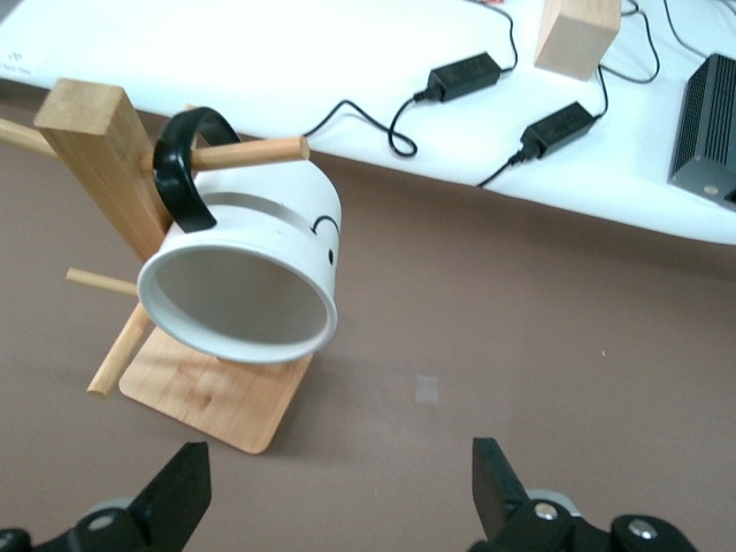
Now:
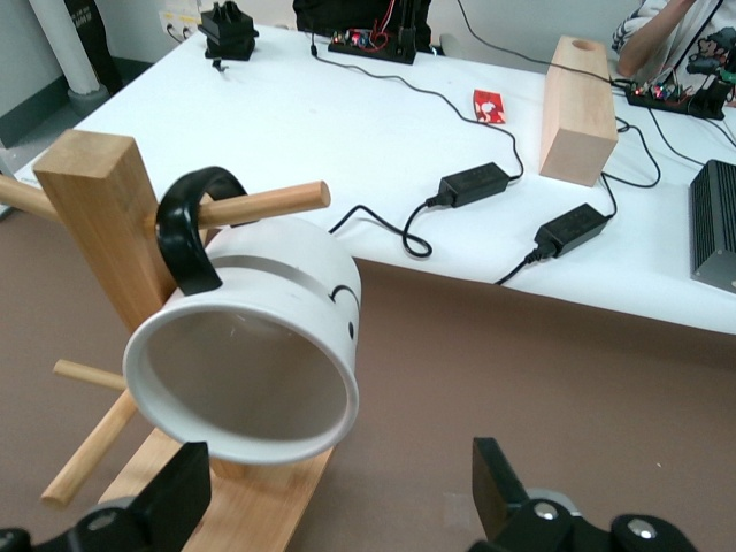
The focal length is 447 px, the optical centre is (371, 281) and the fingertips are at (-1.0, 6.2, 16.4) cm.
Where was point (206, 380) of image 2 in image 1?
[207, 296]
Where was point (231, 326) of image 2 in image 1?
[227, 259]
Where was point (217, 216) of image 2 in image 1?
[208, 163]
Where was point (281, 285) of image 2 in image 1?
[267, 223]
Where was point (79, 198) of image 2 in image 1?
[81, 148]
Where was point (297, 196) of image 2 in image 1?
[279, 149]
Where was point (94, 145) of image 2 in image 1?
[87, 97]
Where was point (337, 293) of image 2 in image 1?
[318, 225]
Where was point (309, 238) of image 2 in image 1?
[293, 171]
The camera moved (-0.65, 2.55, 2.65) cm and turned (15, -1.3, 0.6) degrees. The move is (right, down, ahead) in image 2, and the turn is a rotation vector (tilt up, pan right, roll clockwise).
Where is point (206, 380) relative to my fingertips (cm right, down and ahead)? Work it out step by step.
Same point in image 1: (207, 296)
Lens distortion: small
With the camera's turn undone = (207, 296) rotated by (-15, 1.3, -0.6) degrees = (212, 418)
Disparity in y = 418 - 380 = 38 px
Pixels from centre = 418 - 281 = 137 px
Depth = (focal length * move down - pixels from centre * move ahead) / disparity = (447 * 2.55 - 137 * 2.65) / 38 = (1139.85 - 363.05) / 38 = 776.8 / 38 = 20.4 cm
Right of the camera = (x - centre x) * depth / focal length = (206 - 371) * 20.4 / 447 = -7.5 cm
Down from the camera = (y - centre y) * depth / focal length = (380 - 281) * 20.4 / 447 = 4.5 cm
Offset = (right, down, depth) - fingertips = (-7.5, 4.5, 20.4) - (-1.0, 6.2, 16.4) = (-6.5, -1.7, 4.0) cm
Would closing now pinch that exact spot? no
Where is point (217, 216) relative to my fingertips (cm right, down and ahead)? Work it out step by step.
Same point in image 1: (208, 163)
Lens distortion: small
With the camera's turn undone = (208, 163) rotated by (-15, 1.3, -0.6) degrees = (224, 285)
Disparity in y = 285 - 216 = 69 px
Pixels from centre = 285 - 281 = 4 px
Depth = (focal length * move down - pixels from centre * move ahead) / disparity = (447 * 2.55 - 4 * 2.65) / 69 = (1139.85 - 10.6) / 69 = 1129.25 / 69 = 16.4 cm
Right of the camera = (x - centre x) * depth / focal length = (217 - 371) * 16.4 / 447 = -5.7 cm
Down from the camera = (y - centre y) * depth / focal length = (216 - 281) * 16.4 / 447 = -2.4 cm
Offset = (right, down, depth) - fingertips = (-5.7, -2.4, 16.4) - (-1.0, 6.2, 16.4) = (-4.7, -8.6, 0.0) cm
Would closing now pinch that exact spot? no
